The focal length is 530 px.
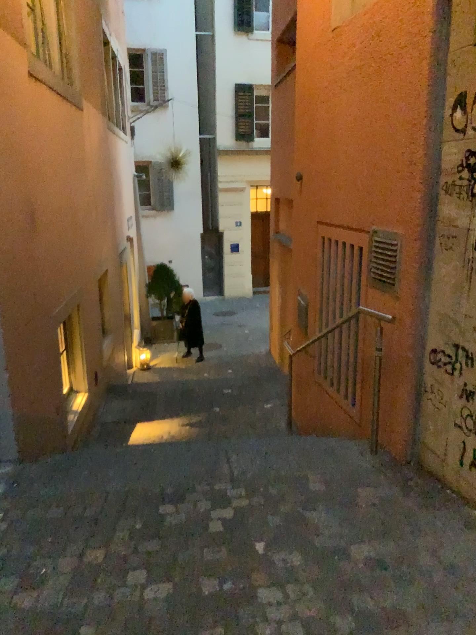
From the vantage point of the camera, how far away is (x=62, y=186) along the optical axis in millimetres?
4449

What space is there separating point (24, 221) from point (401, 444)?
8.85 ft

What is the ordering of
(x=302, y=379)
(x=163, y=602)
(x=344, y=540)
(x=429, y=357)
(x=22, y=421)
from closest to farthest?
(x=163, y=602) → (x=344, y=540) → (x=429, y=357) → (x=22, y=421) → (x=302, y=379)

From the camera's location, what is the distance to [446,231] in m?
2.67

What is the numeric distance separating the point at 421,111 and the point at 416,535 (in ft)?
6.58

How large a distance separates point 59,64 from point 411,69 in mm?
3267

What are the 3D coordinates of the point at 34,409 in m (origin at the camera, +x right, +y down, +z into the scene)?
(-1.27, 0.62, 3.32)

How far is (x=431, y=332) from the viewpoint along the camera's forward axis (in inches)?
113

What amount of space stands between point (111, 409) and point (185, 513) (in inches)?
89.0

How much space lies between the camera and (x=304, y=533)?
2.37m

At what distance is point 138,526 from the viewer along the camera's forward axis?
97.6 inches

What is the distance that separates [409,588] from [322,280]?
255cm

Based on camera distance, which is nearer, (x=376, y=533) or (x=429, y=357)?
(x=376, y=533)

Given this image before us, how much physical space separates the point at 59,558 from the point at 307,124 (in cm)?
365

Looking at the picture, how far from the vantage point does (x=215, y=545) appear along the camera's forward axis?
7.54 ft

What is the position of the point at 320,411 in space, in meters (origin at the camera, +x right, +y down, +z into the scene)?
(0.69, 0.84, 4.41)

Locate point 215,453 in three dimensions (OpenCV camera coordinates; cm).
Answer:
(-13, 88, 323)

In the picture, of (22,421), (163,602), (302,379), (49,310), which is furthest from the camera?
(302,379)

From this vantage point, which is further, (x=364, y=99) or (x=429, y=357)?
(x=364, y=99)

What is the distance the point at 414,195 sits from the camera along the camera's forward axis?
2.78 meters

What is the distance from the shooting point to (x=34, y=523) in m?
2.52

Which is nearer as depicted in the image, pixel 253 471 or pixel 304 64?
pixel 253 471

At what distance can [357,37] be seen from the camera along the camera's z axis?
10.8ft
